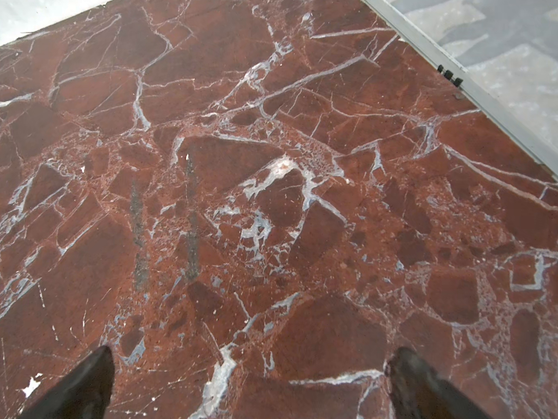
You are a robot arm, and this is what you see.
**Work out how far the spot at (248, 66) is from the camera's viewpoint. I need it in centimeters. No need to be exact.**
approx. 29 centimetres

**So how far away from us is the spot at (265, 270) in this picture in centimeters? No need to be exact.**
approx. 21 centimetres

**For this image, determine the depth of the spot at (256, 233). I need it in centimeters. No need to be exact.**
approx. 22 centimetres

**Could you estimate how far the spot at (356, 402) is from the camera in centimeters? No need to be exact.**
approx. 18 centimetres

